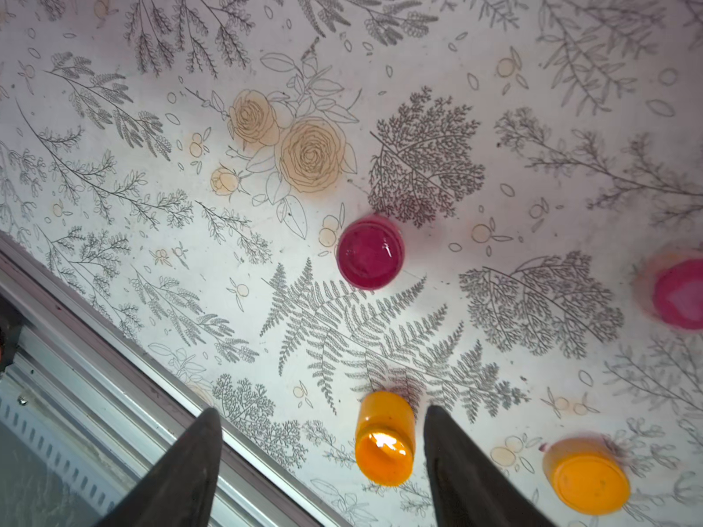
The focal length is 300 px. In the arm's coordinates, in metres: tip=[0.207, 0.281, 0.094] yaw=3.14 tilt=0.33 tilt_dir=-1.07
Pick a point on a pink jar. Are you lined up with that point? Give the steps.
Pink jar: at (370, 253)
Spot straight below the gripper: (345, 324)
Error right in the picture ~ 0.013 m
Error up in the picture ~ 0.046 m
Picture right, in the arm's axes = (cos(yaw), sin(yaw)) = (cos(3.14), sin(3.14)) = (-1.000, 0.002)
Picture up, in the arm's axes = (-sin(yaw), cos(yaw)) = (-0.002, -1.000)
Move = error right * picture right + error up * picture up = 0.013 * (-1.000, 0.002) + 0.046 * (-0.002, -1.000) = (-0.013, -0.046) m
Target = tip + move = (0.207, 0.281) + (-0.013, -0.046) = (0.194, 0.235) m
Length of the move = sqrt((-0.013)**2 + (-0.046)**2) = 0.048 m
Lined up (within 0.02 m)? 0.048 >= 0.02, so no
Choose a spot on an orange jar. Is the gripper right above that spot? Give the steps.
Orange jar: at (385, 439)
Spot straight below the gripper: (345, 324)
Error right in the picture ~ 0.024 m
Error up in the picture ~ -0.046 m
Picture right, in the arm's axes = (cos(yaw), sin(yaw)) = (cos(3.14), sin(3.14)) = (-1.000, 0.002)
Picture up, in the arm's axes = (-sin(yaw), cos(yaw)) = (-0.002, -1.000)
Move = error right * picture right + error up * picture up = 0.024 * (-1.000, 0.002) + (-0.046) * (-0.002, -1.000) = (-0.024, 0.046) m
Target = tip + move = (0.207, 0.281) + (-0.024, 0.046) = (0.183, 0.327) m
Length of the move = sqrt((-0.024)**2 + 0.046**2) = 0.052 m
Lined up (within 0.02 m)? 0.052 >= 0.02, so no
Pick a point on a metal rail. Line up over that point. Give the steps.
Metal rail: at (86, 328)
Spot straight below the gripper: (345, 324)
Error right in the picture ~ -0.194 m
Error up in the picture ~ -0.020 m
Picture right, in the arm's axes = (cos(yaw), sin(yaw)) = (cos(3.14), sin(3.14)) = (-1.000, 0.002)
Picture up, in the arm's axes = (-sin(yaw), cos(yaw)) = (-0.002, -1.000)
Move = error right * picture right + error up * picture up = -0.194 * (-1.000, 0.002) + (-0.020) * (-0.002, -1.000) = (0.194, 0.020) m
Target = tip + move = (0.207, 0.281) + (0.194, 0.020) = (0.401, 0.301) m
Length of the move = sqrt(0.194**2 + 0.020**2) = 0.195 m
Lined up already (within 0.02 m)? 0.195 >= 0.02, so no
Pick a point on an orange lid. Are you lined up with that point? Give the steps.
Orange lid: at (586, 477)
Spot straight below the gripper: (345, 324)
Error right in the picture ~ 0.128 m
Error up in the picture ~ -0.065 m
Picture right, in the arm's axes = (cos(yaw), sin(yaw)) = (cos(3.14), sin(3.14)) = (-1.000, 0.002)
Picture up, in the arm's axes = (-sin(yaw), cos(yaw)) = (-0.002, -1.000)
Move = error right * picture right + error up * picture up = 0.128 * (-1.000, 0.002) + (-0.065) * (-0.002, -1.000) = (-0.128, 0.065) m
Target = tip + move = (0.207, 0.281) + (-0.128, 0.065) = (0.079, 0.346) m
Length of the move = sqrt((-0.128)**2 + 0.065**2) = 0.144 m
Lined up (within 0.02 m)? 0.144 >= 0.02, so no
